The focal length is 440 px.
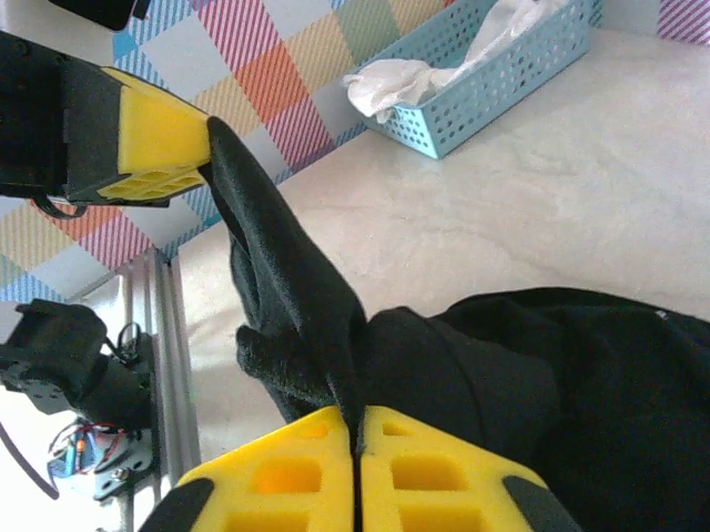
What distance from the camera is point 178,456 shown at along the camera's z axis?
420 mm

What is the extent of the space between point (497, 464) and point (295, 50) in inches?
27.04

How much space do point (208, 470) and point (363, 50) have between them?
2.371 ft

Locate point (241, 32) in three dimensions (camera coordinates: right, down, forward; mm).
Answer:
(-152, -329, 605)

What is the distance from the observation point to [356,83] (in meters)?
0.56

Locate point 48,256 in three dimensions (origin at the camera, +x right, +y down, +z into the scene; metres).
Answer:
(-0.467, -0.017, 0.668)

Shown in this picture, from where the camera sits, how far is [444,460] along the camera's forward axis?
0.228 ft

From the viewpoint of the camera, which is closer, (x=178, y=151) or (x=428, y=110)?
(x=178, y=151)

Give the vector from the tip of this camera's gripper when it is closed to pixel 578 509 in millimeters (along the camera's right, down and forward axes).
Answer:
(117, 90, 131)

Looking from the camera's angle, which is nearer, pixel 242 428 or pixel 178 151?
pixel 178 151

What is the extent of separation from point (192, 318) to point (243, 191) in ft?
1.52

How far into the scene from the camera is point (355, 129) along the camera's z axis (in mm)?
750

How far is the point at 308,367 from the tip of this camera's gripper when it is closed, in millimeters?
20

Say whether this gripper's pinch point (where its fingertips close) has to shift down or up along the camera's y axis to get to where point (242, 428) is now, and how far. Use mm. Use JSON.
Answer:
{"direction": "down", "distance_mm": 117}

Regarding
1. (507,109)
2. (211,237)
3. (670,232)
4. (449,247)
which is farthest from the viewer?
(211,237)

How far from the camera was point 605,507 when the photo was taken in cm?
21.9

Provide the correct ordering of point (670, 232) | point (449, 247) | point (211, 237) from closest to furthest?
point (670, 232) → point (449, 247) → point (211, 237)

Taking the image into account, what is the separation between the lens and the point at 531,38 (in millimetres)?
523

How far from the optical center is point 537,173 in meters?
0.47

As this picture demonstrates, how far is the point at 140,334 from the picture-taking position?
54.0 centimetres

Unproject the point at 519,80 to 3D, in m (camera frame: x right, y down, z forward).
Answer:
(0.215, -0.237, 0.548)

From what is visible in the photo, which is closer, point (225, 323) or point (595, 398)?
point (595, 398)

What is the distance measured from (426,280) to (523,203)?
133 mm

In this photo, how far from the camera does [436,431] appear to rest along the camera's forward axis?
0.08m

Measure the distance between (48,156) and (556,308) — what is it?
321mm

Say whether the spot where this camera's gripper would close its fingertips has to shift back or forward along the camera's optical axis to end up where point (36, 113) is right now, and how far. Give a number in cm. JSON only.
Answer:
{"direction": "forward", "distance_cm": 9.6}

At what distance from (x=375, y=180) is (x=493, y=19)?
267mm
